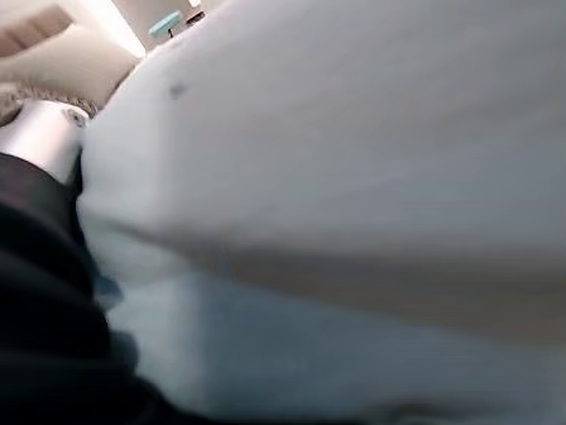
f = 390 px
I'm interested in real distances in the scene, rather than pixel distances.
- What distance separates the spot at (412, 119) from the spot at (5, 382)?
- Around 10.8 centimetres, point to point.
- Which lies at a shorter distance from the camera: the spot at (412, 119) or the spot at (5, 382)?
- The spot at (5, 382), it seems.
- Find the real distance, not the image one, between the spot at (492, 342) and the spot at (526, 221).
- I'd say 2.5 centimetres.
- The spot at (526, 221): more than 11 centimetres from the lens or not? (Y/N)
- N
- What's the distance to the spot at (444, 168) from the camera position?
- About 9.8 centimetres.
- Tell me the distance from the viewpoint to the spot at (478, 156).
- I'd estimate 9.6 centimetres.
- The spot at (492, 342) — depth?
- The spot at (492, 342) sits about 8.9 centimetres away.
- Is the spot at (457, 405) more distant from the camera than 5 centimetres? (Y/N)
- Y
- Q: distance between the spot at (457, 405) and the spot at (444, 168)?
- Straight line: 4.9 centimetres.
